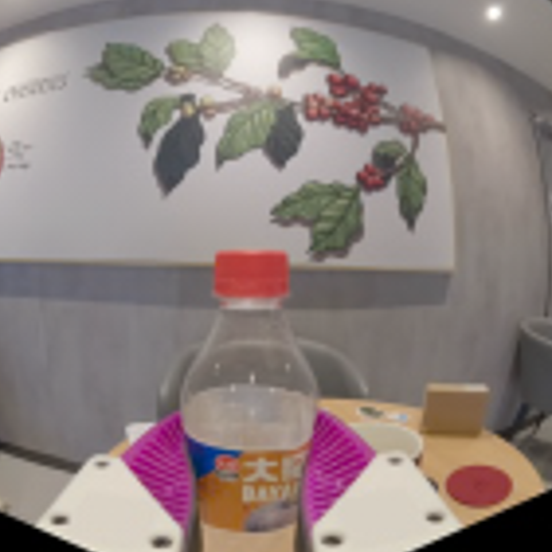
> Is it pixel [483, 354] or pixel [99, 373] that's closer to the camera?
Pixel [99, 373]
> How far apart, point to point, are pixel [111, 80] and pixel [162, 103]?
0.3 metres
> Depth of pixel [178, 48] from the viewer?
1.2 metres
